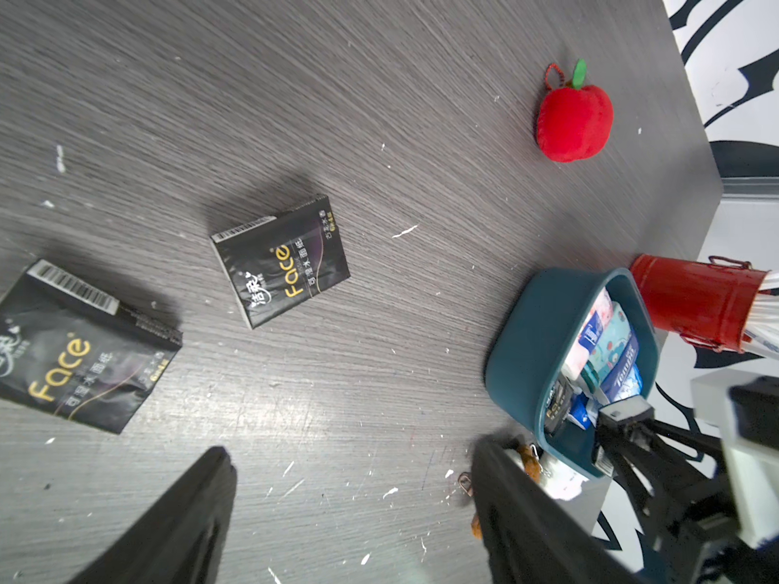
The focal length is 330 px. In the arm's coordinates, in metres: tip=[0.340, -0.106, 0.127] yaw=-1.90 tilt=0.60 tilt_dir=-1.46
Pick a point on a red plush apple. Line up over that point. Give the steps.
Red plush apple: pixel (577, 112)
Where the gripper would land: (243, 338)
Gap right in the picture ≈ 0.256 m
Gap up in the picture ≈ 0.134 m
Picture right, in the arm's axes = (cos(yaw), sin(yaw)) = (cos(-1.90), sin(-1.90)) = (-0.323, -0.946)
Picture up, in the arm's axes = (-sin(yaw), cos(yaw)) = (0.946, -0.323)
Move = gap right * picture right + gap up * picture up = 0.256 * (-0.323, -0.946) + 0.134 * (0.946, -0.323) = (0.044, -0.285) m
Goal = tip + move = (0.340, -0.106) + (0.044, -0.285) = (0.384, -0.391) m
Distance to move = sqrt(0.044^2 + (-0.285)^2) = 0.288 m
Already lined up (within 0.02 m)? 0.288 >= 0.02, so no
